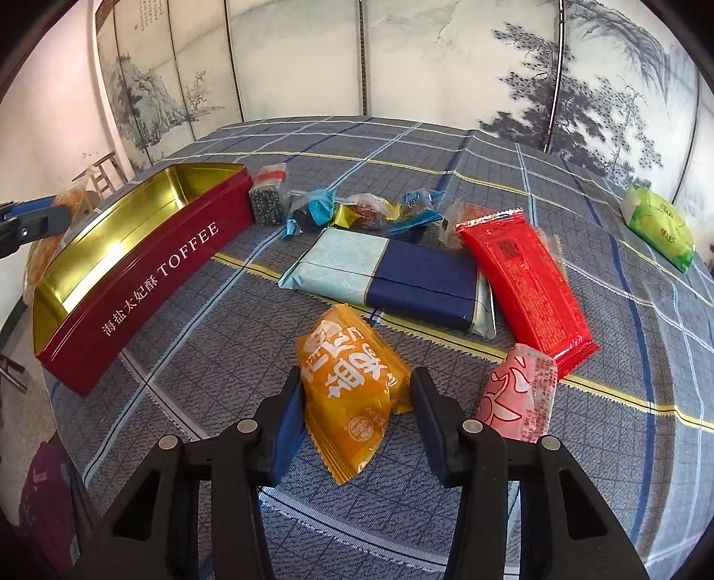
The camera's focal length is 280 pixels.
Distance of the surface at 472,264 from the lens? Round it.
About 15 cm
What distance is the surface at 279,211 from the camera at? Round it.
About 21 cm
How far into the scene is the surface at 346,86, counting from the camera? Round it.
About 58 cm
